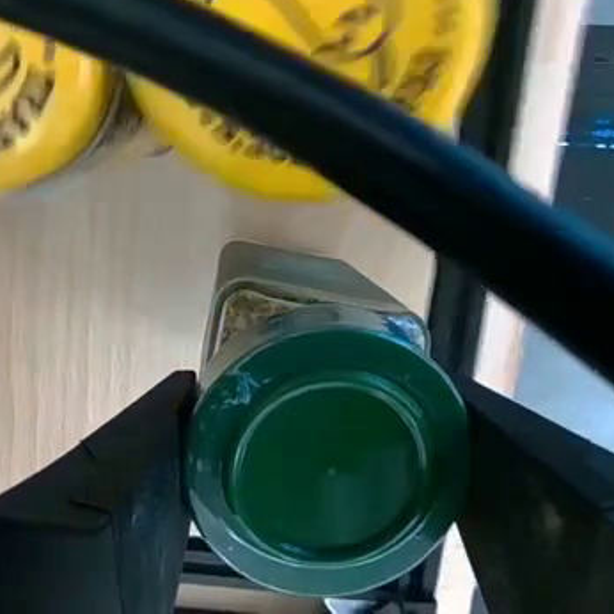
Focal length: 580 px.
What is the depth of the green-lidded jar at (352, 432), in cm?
8.6
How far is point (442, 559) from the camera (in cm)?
24.6
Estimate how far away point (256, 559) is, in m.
0.088
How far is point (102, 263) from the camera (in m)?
0.200
